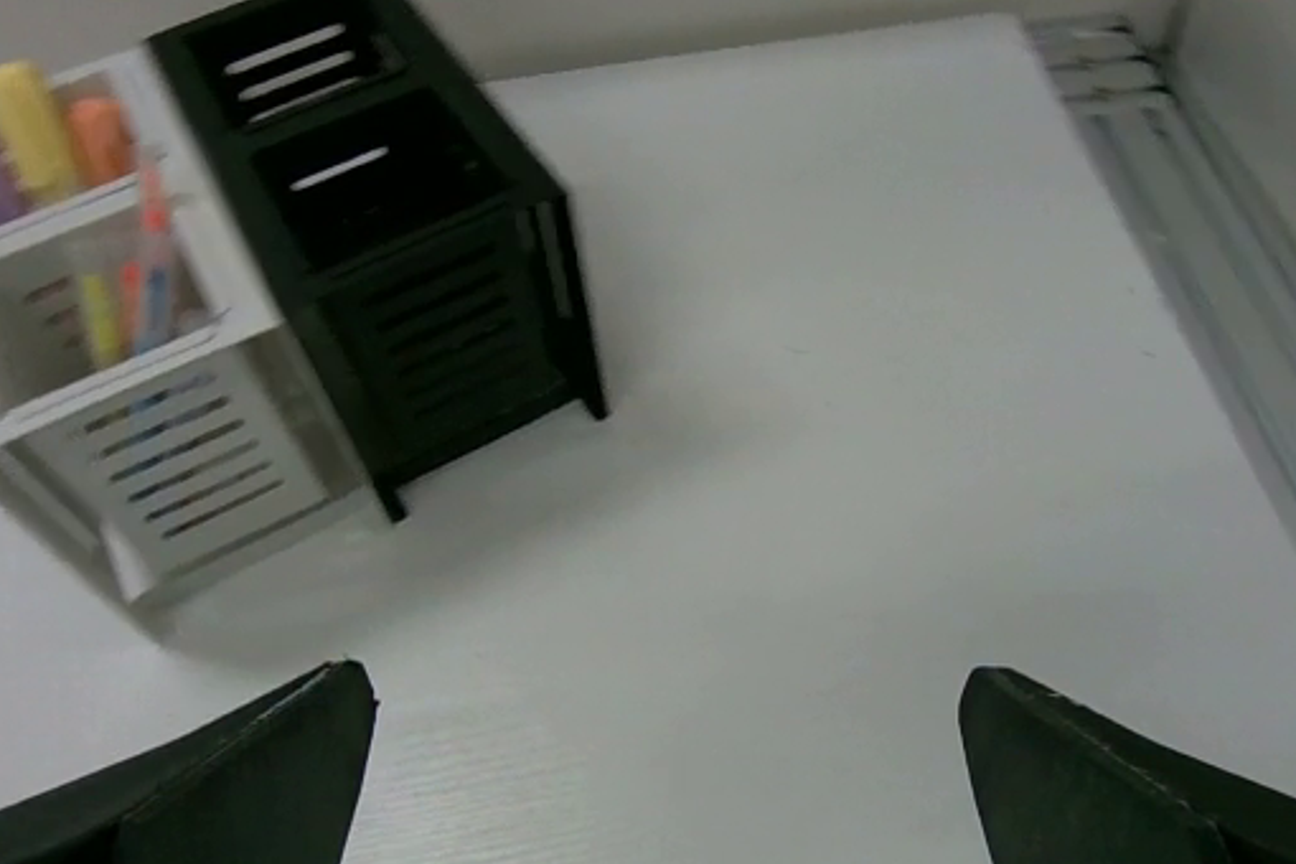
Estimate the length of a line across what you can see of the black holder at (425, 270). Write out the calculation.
Real size ≈ 10.3 cm
Edges: (267, 281), (528, 150)
Size in the image = √((528 − 267)² + (281 − 150)²) = 292 px
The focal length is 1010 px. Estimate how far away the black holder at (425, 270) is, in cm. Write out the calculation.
Depth = focal length × real size / size in the image = 1010 × 10.3 / 292 = 35.6 cm
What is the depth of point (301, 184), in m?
0.386
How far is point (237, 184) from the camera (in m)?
0.361
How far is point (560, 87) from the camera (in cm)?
58.6
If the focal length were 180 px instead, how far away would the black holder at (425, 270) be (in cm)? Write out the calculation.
Depth = focal length × real size / size in the image = 180 × 10.3 / 292 = 6.3 cm
